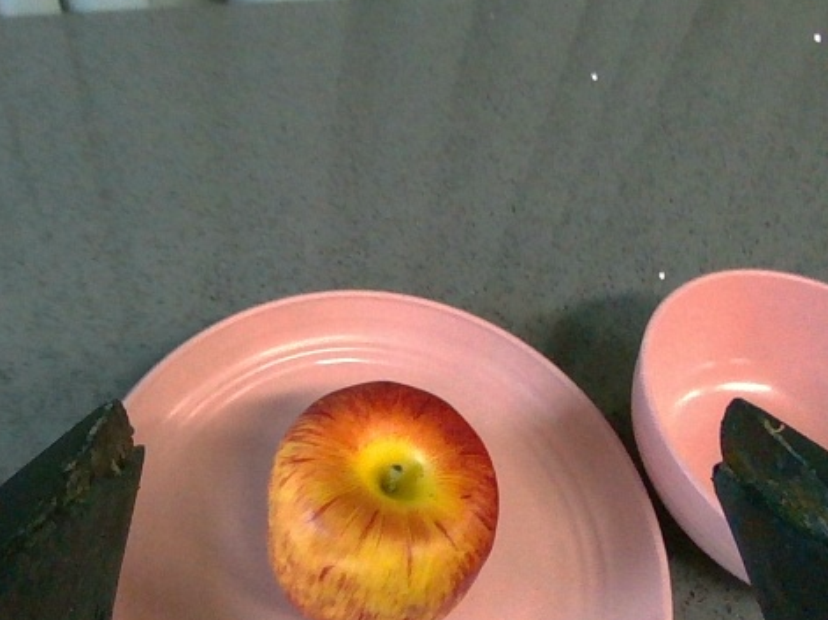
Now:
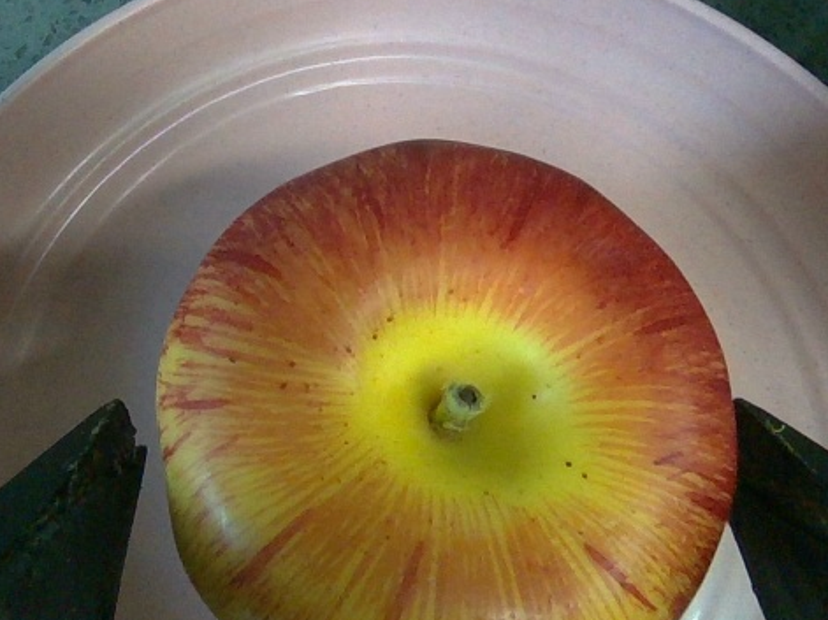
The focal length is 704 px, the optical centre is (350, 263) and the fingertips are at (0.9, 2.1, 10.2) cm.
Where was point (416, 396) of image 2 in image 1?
[379, 472]
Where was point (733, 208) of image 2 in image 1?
[542, 445]
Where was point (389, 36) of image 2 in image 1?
[373, 339]
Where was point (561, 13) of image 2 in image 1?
[459, 339]
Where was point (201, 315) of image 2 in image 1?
[302, 431]
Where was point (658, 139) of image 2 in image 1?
[505, 406]
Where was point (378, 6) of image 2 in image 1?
[368, 324]
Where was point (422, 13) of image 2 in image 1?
[391, 330]
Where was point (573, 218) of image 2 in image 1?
[441, 412]
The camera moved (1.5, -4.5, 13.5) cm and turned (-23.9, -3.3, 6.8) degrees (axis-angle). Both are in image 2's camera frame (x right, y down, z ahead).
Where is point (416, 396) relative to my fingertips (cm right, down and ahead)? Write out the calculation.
In image 1: (379, 472)
Lens distortion: small
With the camera's turn undone = (379, 472) rotated by (23.9, 3.3, -6.8) degrees = (425, 166)
Shift in y = 166 − 396 = -230 px
Pixels from centre = 166 − 263 = -97 px
Depth = (focal length × move down − pixels from centre × move ahead) ÷ shift = (704 × (-4.5) − (-97) × 13.5) ÷ (-230) = (-3168 − (-1309.5)) ÷ (-230) = -1858.5 ÷ (-230) = 8.1 cm
Right of the camera = (x − centre x) × depth ÷ focal length = (416 − 350) × 8.1 ÷ 704 = 0.8 cm
Down from the camera = (y − centre y) × depth ÷ focal length = (396 − 263) × 8.1 ÷ 704 = 1.5 cm
From the fingertips = (right, down, depth) − fingertips = (0.8, 1.5, 8.1) − (0.9, 2.1, 10.2) = (-0.1, -0.6, -2.1) cm
Would closing now pinch that exact spot? maybe
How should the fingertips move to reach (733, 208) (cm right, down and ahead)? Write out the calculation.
In image 1: (542, 445)
Lens distortion: small
With the camera's turn undone = (542, 445) rotated by (23.9, 3.3, -6.8) degrees = (587, 121)
Shift in x = 587 − 733 = -146 px
Pixels from centre = 587 − 350 = 237 px
Depth = (focal length × move right − pixels from centre × move ahead) ÷ shift = (704 × 1.5 − 237 × 13.5) ÷ (-146) = (1056 − 3199.5) ÷ (-146) = -2143.5 ÷ (-146) = 14.7 cm
Right of the camera = (x − centre x) × depth ÷ focal length = (733 − 350) × 14.7 ÷ 704 = 8.0 cm
Down from the camera = (y − centre y) × depth ÷ focal length = (208 − 263) × 14.7 ÷ 704 = -1.1 cm
From the fingertips = (right, down, depth) − fingertips = (8.0, -1.1, 14.7) − (0.9, 2.1, 10.2) = (7.1, -3.2, 4.5) cm
Would closing now pinch that exact spot? no
